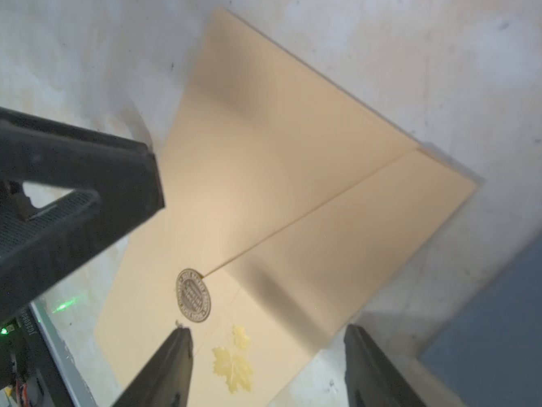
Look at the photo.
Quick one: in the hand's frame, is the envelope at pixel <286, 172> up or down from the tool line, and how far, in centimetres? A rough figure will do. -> 4 up
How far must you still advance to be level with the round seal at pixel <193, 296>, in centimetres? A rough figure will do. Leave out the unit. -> 3
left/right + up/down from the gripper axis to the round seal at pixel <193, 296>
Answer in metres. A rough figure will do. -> 0.04 left, then 0.02 down
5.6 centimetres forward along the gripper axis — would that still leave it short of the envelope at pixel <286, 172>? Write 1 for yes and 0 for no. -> 0
